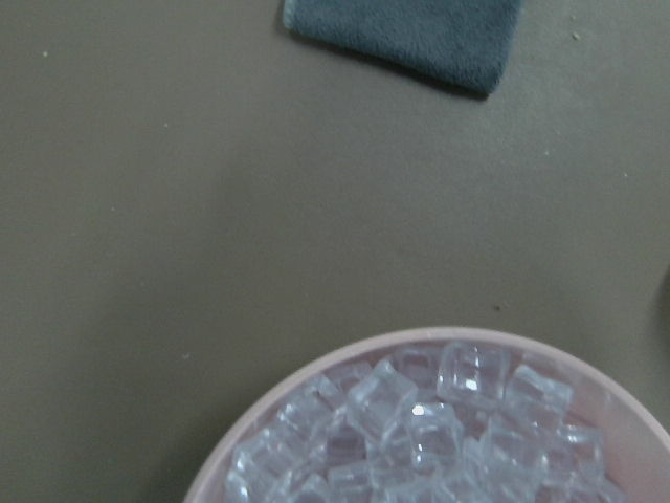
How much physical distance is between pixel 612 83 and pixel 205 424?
0.970 ft

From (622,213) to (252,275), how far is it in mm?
209

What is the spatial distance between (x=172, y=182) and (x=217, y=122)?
41mm

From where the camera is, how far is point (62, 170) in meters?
0.261

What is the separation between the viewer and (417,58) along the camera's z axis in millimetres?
261

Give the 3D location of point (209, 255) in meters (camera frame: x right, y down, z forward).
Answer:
(-0.069, 0.003, 0.263)

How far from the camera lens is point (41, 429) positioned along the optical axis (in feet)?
0.845

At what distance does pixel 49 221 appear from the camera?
26.0cm

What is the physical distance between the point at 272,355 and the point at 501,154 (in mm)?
169

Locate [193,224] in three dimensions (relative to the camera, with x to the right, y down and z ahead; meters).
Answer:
(-0.078, -0.014, 0.263)

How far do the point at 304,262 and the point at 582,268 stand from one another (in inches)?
6.12

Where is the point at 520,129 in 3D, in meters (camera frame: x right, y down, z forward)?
(0.103, -0.067, 0.271)

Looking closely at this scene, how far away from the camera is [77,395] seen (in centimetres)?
25.9

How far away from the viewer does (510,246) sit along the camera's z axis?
0.883 ft

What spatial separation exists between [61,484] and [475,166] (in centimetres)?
28.3

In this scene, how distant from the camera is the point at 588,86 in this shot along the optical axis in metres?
0.273

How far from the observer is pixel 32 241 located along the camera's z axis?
260mm

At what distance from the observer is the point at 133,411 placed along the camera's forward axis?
260mm
